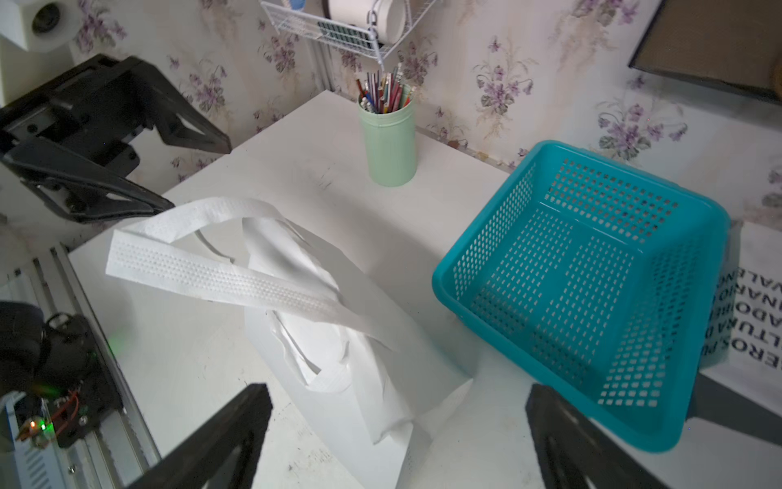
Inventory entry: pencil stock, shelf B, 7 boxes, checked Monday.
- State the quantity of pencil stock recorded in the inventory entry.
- The entry records 7 boxes of pencil stock.
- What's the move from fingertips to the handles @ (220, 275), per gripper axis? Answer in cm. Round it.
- In the end effector's own frame, reaching the handles @ (220, 275) takes a move of 10 centimetres to the left, 0 centimetres up and 7 centimetres forward.
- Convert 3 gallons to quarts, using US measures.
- Three US gallons equal 12 quarts.
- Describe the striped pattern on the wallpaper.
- It's floral, not striped.
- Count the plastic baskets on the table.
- There is one plastic basket on the table.
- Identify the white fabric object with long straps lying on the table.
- It is a white tote bag.
